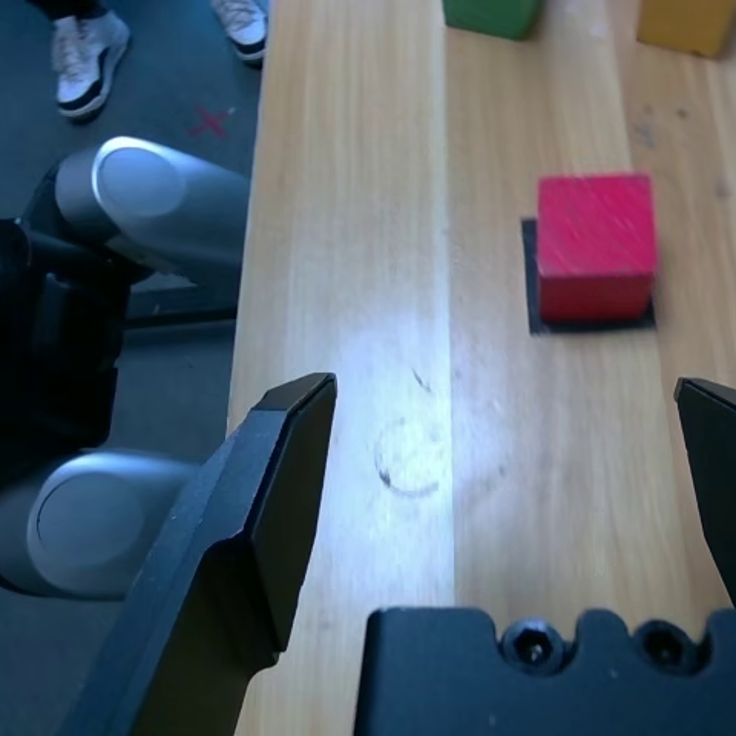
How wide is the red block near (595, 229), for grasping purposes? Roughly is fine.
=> 4 centimeters
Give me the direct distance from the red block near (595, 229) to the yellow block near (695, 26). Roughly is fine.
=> 13 centimeters
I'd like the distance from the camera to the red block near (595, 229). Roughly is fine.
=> 21 centimeters
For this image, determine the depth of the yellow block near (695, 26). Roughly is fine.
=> 26 centimeters
